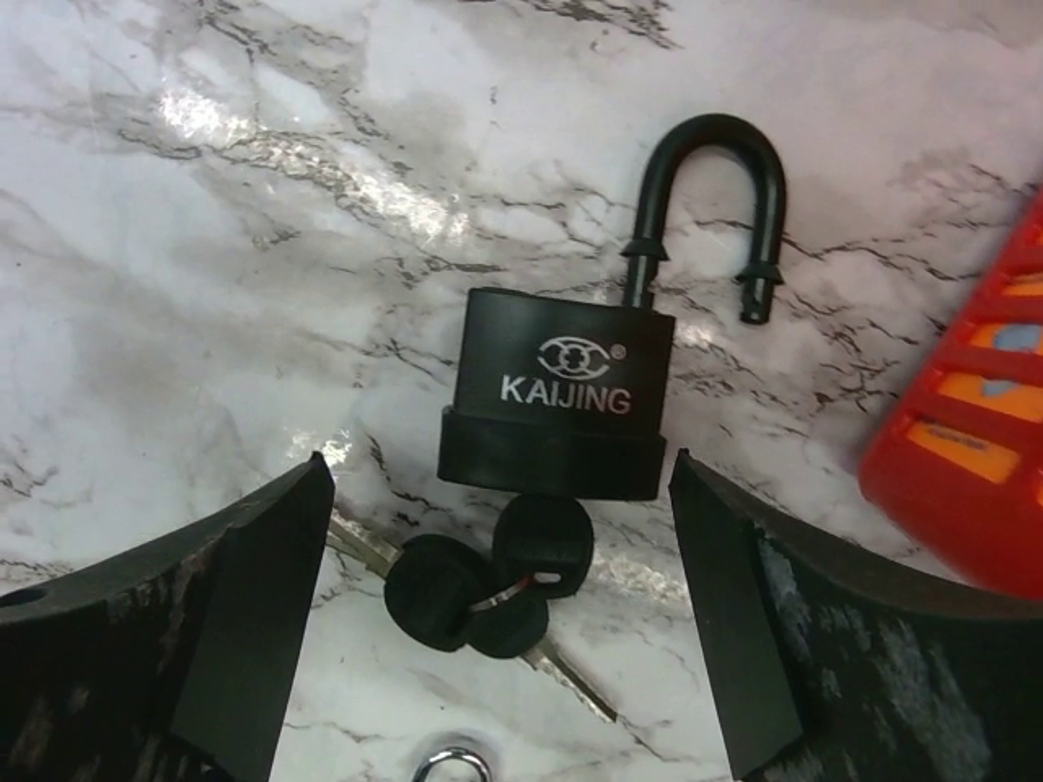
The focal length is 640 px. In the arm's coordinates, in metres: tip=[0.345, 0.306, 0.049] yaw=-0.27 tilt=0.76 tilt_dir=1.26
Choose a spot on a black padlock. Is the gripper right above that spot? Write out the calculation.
Black padlock: at (556, 414)
Going straight down, the gripper lands at: (499, 474)
Gap right in the picture ~ 0.014 m
Gap up in the picture ~ 0.014 m
Picture right, in the arm's axes = (cos(yaw), sin(yaw)) = (cos(-0.27), sin(-0.27)) = (0.964, -0.267)
Picture up, in the arm's axes = (-sin(yaw), cos(yaw)) = (0.267, 0.964)
Move = gap right * picture right + gap up * picture up = 0.014 * (0.964, -0.267) + 0.014 * (0.267, 0.964) = (0.017, 0.010) m
Goal = tip + move = (0.345, 0.306) + (0.017, 0.010) = (0.362, 0.316) m
Distance to move = sqrt(0.017**2 + 0.010**2) = 0.01972 m
Lined up (within 0.02 m)? 0.01972 < 0.02, so yes
